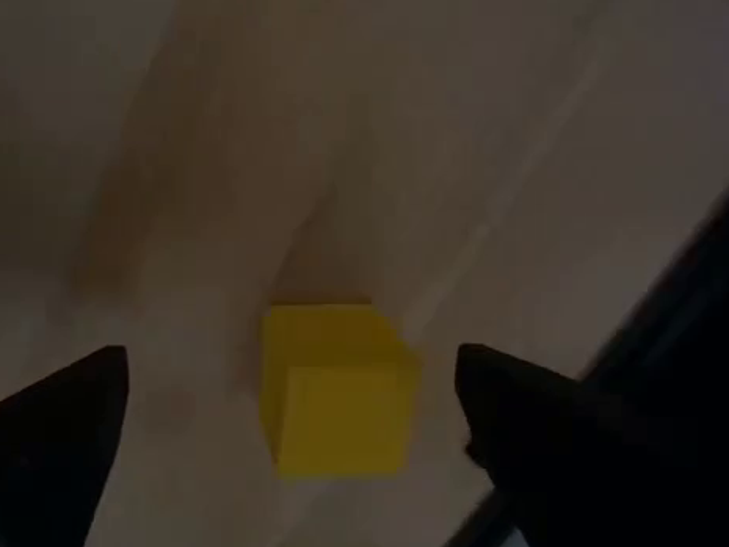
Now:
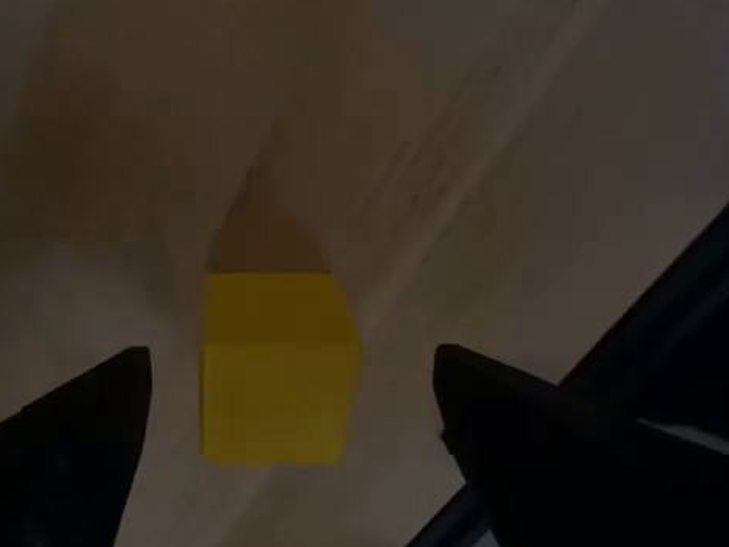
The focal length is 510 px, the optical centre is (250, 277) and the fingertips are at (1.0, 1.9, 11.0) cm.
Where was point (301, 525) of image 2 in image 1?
[345, 539]
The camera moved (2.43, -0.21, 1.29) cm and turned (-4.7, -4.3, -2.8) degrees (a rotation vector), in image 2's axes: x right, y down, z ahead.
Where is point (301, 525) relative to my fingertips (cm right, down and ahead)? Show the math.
Same point in image 1: (345, 539)
Lens distortion: small
With the camera's turn undone = (345, 539) rotated by (4.7, 4.3, 2.8) degrees = (369, 497)
Disparity in x = 369 - 301 = 68 px
Pixels from centre = 369 - 250 = 119 px
Depth = (focal length * move right - pixels from centre * move ahead) / disparity = (510 * 2.43 - 119 * 1.29) / 68 = (1239.3 - 153.51) / 68 = 1085.79 / 68 = 16.0 cm
Right of the camera = (x - centre x) * depth / focal length = (301 - 250) * 16.0 / 510 = 1.6 cm
Down from the camera = (y - centre y) * depth / focal length = (525 - 277) * 16.0 / 510 = 7.8 cm
Offset = (right, down, depth) - fingertips = (1.6, 7.8, 16.0) - (1.0, 1.9, 11.0) = (0.6, 5.9, 5.0) cm
Between the fingers? no
